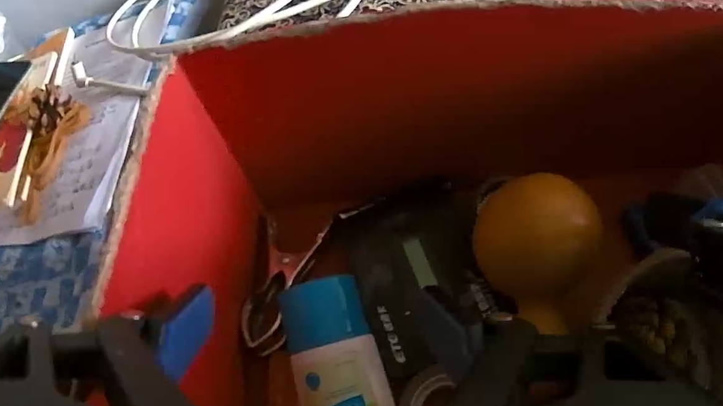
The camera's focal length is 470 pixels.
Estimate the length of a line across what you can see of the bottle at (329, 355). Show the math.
Actual span ≈ 3.8 cm
Endpoints: (291, 366), (375, 343)
Span in the image = √((375 − 291)² + (366 − 343)²) = 87 px
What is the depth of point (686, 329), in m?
0.14
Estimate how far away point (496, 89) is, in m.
0.19
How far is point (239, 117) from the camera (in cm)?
20.2
